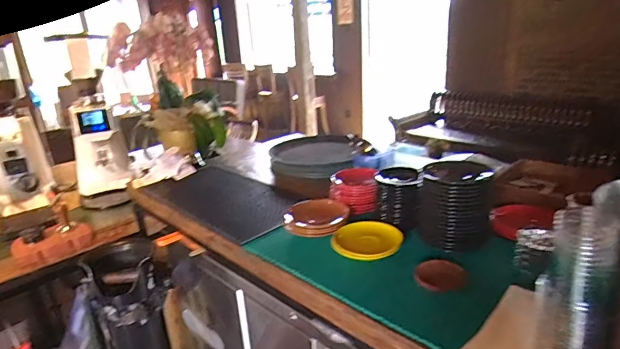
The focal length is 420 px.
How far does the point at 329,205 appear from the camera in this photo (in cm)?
106.2

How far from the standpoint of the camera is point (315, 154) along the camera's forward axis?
4.989ft

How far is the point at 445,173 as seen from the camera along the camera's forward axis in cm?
87.2

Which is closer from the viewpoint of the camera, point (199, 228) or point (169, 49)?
point (199, 228)

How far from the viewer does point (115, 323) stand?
1.260 m

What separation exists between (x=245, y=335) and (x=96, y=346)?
552 millimetres

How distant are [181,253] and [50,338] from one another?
4.116ft

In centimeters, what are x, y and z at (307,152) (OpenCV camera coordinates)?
(-1.1, -8.0, 154.3)

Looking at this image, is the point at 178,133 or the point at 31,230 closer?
the point at 31,230

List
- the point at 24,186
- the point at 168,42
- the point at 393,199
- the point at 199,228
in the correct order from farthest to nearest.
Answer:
the point at 168,42, the point at 24,186, the point at 199,228, the point at 393,199

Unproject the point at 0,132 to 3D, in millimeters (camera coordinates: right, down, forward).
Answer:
(-1060, -146, 1440)

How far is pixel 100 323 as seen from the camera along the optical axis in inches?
53.27

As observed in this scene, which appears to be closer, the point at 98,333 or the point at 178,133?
the point at 98,333

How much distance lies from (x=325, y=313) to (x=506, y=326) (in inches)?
12.92

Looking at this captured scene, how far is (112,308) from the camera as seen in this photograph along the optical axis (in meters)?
1.267

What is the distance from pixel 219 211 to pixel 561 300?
1218 mm

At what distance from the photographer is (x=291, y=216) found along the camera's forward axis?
1.025m

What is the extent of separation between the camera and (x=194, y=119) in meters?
1.846

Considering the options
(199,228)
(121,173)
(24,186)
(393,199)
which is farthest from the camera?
(121,173)

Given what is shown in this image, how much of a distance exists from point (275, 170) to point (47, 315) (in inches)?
62.02

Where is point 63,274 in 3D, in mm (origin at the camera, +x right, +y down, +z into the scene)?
(-1298, 525, 2206)

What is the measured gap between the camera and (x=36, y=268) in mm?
1286

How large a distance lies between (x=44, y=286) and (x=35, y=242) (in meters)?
1.048
